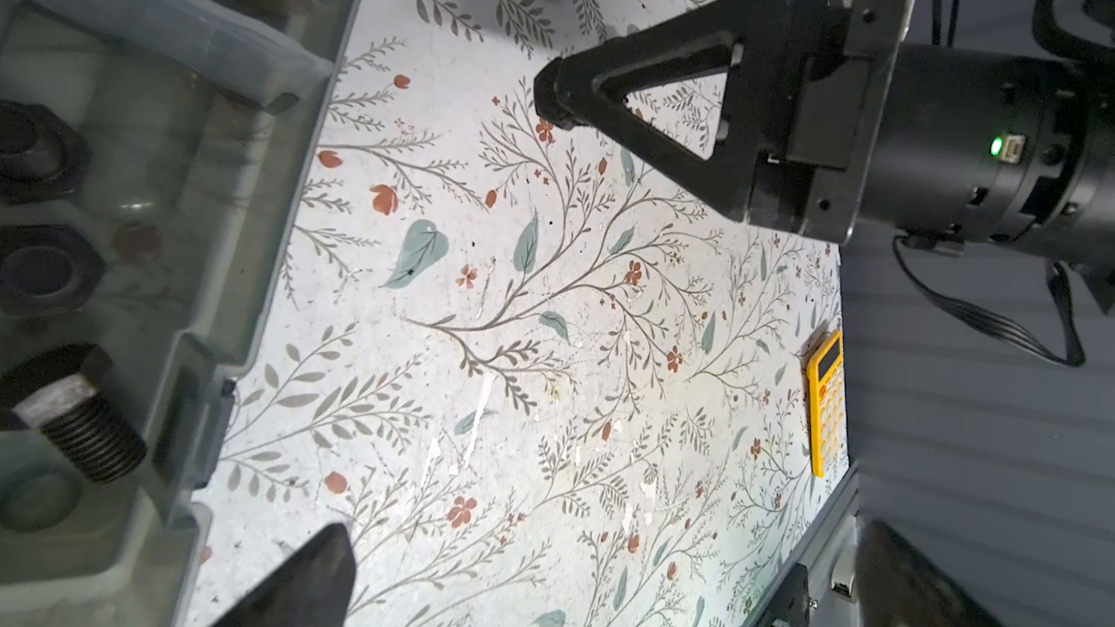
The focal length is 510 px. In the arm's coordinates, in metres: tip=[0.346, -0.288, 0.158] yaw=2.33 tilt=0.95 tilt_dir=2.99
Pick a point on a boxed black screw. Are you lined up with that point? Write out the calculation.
Boxed black screw: at (63, 413)
Spot straight below the gripper: (313, 424)
Error right in the picture ≈ -0.066 m
Error up in the picture ≈ 0.018 m
Picture right, in the arm's axes = (cos(yaw), sin(yaw)) = (cos(2.33), sin(2.33)) = (-0.688, 0.725)
Picture up, in the arm's axes = (-sin(yaw), cos(yaw)) = (-0.725, -0.688)
Move = error right × picture right + error up × picture up = -0.066 × (-0.688, 0.725) + 0.018 × (-0.725, -0.688) = (0.032, -0.060) m
Target = tip + move = (0.346, -0.288) + (0.032, -0.060) = (0.378, -0.348) m
Distance to move = √(0.032² + (-0.060)²) = 0.068 m
Lined up (within 0.02 m)? 0.068 ≥ 0.02, so no
